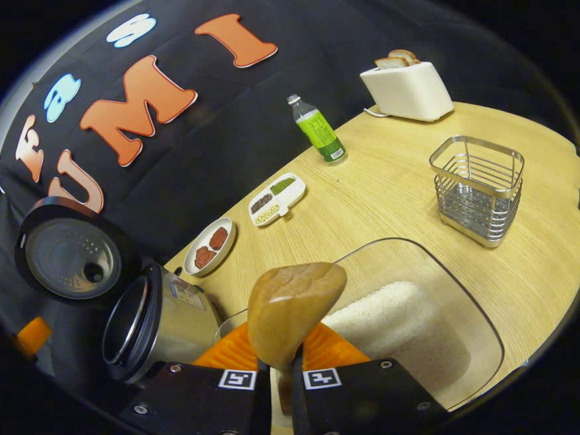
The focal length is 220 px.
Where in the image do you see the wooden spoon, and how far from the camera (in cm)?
(292, 307), 7.4 cm

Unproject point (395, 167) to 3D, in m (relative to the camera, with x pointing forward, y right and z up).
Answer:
(0.352, 0.199, 0.107)

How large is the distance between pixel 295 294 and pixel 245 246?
40.5 cm

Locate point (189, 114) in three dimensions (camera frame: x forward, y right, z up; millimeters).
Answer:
(520, -299, 359)

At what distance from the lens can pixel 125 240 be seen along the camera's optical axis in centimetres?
28.7

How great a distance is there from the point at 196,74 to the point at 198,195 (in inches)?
18.31

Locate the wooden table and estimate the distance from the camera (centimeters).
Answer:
(381, 195), 32.8 centimeters

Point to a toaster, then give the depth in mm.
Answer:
(408, 90), 319 mm

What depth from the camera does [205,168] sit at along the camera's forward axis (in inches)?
24.90

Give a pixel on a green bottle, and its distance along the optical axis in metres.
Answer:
(319,133), 0.415 metres

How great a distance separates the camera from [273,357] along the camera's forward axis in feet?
0.26

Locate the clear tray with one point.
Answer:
[474, 360]

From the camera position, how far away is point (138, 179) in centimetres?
57.1

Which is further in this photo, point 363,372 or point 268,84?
point 268,84

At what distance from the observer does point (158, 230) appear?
2.259 feet

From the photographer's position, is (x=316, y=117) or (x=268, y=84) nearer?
(x=316, y=117)

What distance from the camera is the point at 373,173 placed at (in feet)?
1.25

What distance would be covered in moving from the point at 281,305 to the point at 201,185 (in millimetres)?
673

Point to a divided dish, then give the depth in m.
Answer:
(277, 199), 0.505 m

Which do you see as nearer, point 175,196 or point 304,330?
point 304,330

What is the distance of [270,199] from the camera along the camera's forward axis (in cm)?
52.9

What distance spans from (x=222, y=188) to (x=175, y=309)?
0.53m

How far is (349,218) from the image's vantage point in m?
0.34
